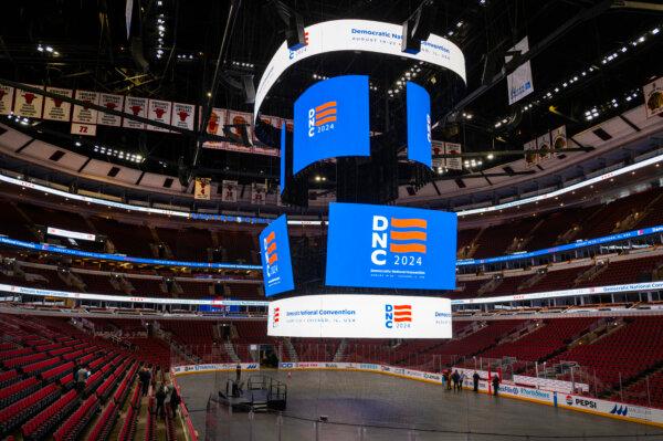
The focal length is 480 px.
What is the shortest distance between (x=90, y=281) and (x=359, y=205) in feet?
113

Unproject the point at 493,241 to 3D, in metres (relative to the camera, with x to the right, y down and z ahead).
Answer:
(14.54, 1.89, 42.91)

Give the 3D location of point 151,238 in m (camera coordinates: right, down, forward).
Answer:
(-17.02, 1.68, 45.28)

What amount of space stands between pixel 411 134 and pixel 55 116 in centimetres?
1284

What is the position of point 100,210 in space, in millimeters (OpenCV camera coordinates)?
(-21092, -906, 43531)

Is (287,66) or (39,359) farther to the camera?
(39,359)

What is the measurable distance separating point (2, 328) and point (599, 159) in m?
36.6

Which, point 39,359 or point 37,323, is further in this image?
point 37,323

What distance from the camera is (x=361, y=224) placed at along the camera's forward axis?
38.3ft

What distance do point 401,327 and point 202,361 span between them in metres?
24.1

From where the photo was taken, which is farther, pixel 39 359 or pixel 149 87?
pixel 149 87

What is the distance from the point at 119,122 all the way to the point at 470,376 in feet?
69.6

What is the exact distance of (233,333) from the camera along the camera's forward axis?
40.5 meters

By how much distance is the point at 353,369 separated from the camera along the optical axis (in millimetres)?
34875

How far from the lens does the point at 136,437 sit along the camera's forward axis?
1169cm

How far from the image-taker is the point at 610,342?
24203 millimetres

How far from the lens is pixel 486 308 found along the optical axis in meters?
39.2

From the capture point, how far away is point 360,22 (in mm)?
12055

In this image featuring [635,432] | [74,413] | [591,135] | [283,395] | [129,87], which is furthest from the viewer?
[591,135]

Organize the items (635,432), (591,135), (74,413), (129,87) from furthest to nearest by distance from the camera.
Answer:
(591,135), (129,87), (635,432), (74,413)

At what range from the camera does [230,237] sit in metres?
49.6

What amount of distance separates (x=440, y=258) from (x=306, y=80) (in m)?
7.83

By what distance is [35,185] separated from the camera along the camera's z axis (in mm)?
34562
